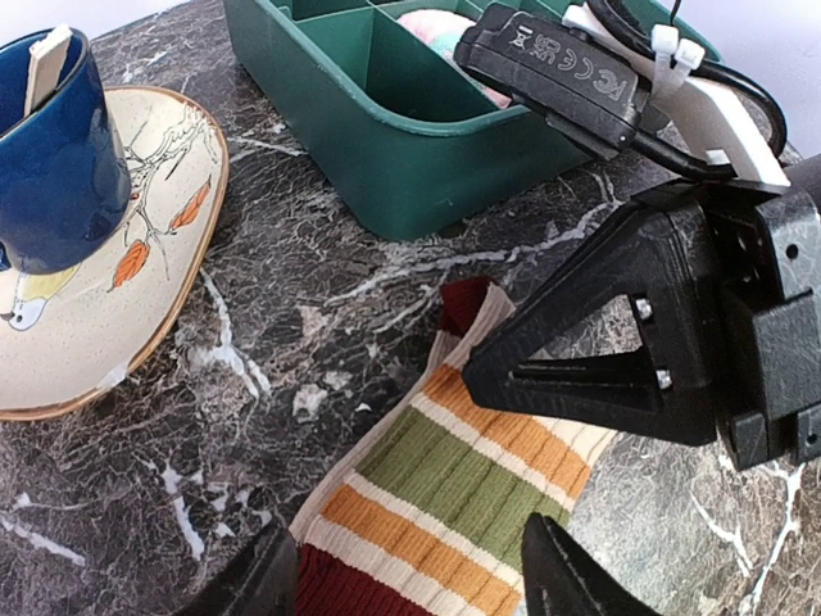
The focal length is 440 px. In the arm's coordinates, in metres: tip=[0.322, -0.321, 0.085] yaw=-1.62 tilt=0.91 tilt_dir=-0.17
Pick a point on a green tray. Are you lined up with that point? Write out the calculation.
Green tray: pixel (414, 148)
Spot straight below the gripper: (382, 533)
Offset right in the image ≈ 0.004 m
Offset up in the image ≈ 0.119 m
Image right, in the arm's axes = (cos(yaw), sin(yaw)) = (cos(-1.62), sin(-1.62)) = (-0.049, -0.999)
Image up, in the arm's axes = (-sin(yaw), cos(yaw)) = (0.999, -0.049)
Move = offset right × image right + offset up × image up = 0.004 × (-0.049, -0.999) + 0.119 × (0.999, -0.049) = (0.119, -0.010) m
New position = tip + move = (0.322, -0.321) + (0.119, -0.010) = (0.441, -0.331) m
Distance to move = √(0.119² + (-0.010)²) = 0.119 m
Lined up (within 0.02 m)? 0.119 ≥ 0.02, so no
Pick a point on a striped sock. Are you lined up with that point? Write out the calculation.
Striped sock: pixel (412, 525)
Spot straight below the gripper: (382, 533)
Offset right in the image ≈ 0.011 m
Offset up in the image ≈ 0.003 m
Image right, in the arm's axes = (cos(yaw), sin(yaw)) = (cos(-1.62), sin(-1.62)) = (-0.049, -0.999)
Image up, in the arm's axes = (-sin(yaw), cos(yaw)) = (0.999, -0.049)
Move = offset right × image right + offset up × image up = 0.011 × (-0.049, -0.999) + 0.003 × (0.999, -0.049) = (0.002, -0.011) m
New position = tip + move = (0.322, -0.321) + (0.002, -0.011) = (0.324, -0.332) m
Distance to move = √(0.002² + (-0.011)²) = 0.011 m
Lined up (within 0.02 m)? 0.011 < 0.02, so yes
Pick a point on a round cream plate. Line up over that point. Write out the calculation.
Round cream plate: pixel (81, 326)
Spot straight below the gripper: (382, 533)
Offset right in the image ≈ -0.136 m
Offset up in the image ≈ 0.074 m
Image right, in the arm's axes = (cos(yaw), sin(yaw)) = (cos(-1.62), sin(-1.62)) = (-0.049, -0.999)
Image up, in the arm's axes = (-sin(yaw), cos(yaw)) = (0.999, -0.049)
Move = offset right × image right + offset up × image up = -0.136 × (-0.049, -0.999) + 0.074 × (0.999, -0.049) = (0.081, 0.132) m
New position = tip + move = (0.322, -0.321) + (0.081, 0.132) = (0.403, -0.189) m
Distance to move = √(0.081² + 0.132²) = 0.155 m
Lined up before the move (within 0.02 m)? 0.155 ≥ 0.02, so no
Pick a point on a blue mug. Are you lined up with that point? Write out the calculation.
Blue mug: pixel (64, 172)
Spot straight below the gripper: (382, 533)
Offset right in the image ≈ -0.131 m
Offset up in the image ≈ 0.114 m
Image right, in the arm's axes = (cos(yaw), sin(yaw)) = (cos(-1.62), sin(-1.62)) = (-0.049, -0.999)
Image up, in the arm's axes = (-sin(yaw), cos(yaw)) = (0.999, -0.049)
Move = offset right × image right + offset up × image up = -0.131 × (-0.049, -0.999) + 0.114 × (0.999, -0.049) = (0.120, 0.125) m
New position = tip + move = (0.322, -0.321) + (0.120, 0.125) = (0.442, -0.196) m
Distance to move = √(0.120² + 0.125²) = 0.173 m
Lined up (within 0.02 m)? 0.173 ≥ 0.02, so no
